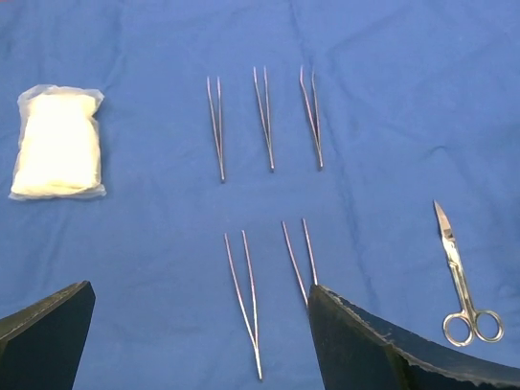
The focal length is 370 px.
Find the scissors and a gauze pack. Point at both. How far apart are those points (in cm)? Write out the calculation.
Scissors: at (467, 315), depth ≈ 33.1 cm
Gauze pack: at (58, 155), depth ≈ 35.1 cm
Difference across the image ≈ 40.3 cm
Depth difference = 35.1 - 33.1 = 2.0 cm
Straight-line distance = √(difference across the image² + depth difference²) = √(40.3² + 2.0²) = 40.3 cm
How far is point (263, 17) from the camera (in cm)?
42.8
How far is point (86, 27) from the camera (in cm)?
42.6
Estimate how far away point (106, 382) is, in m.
0.318
